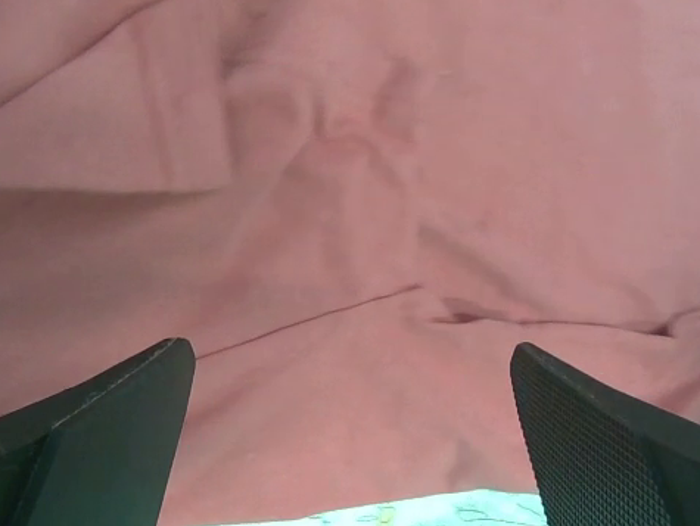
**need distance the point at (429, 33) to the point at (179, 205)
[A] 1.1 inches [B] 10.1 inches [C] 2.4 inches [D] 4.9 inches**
D

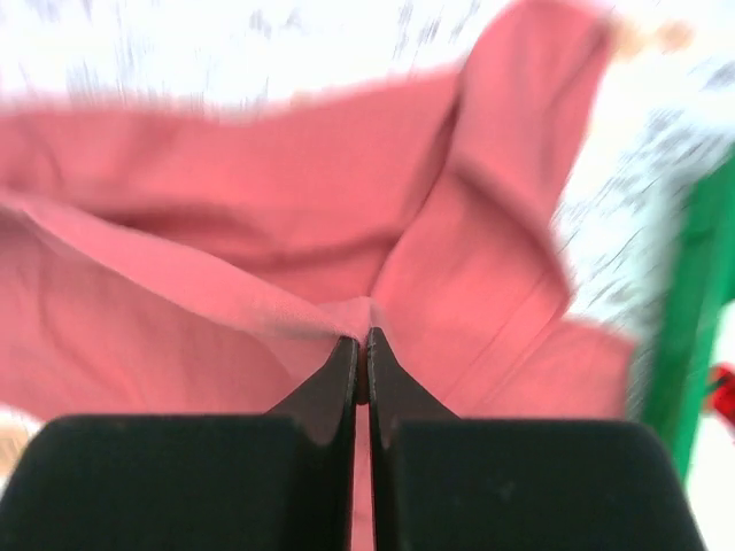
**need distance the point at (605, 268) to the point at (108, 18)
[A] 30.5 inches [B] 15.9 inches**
B

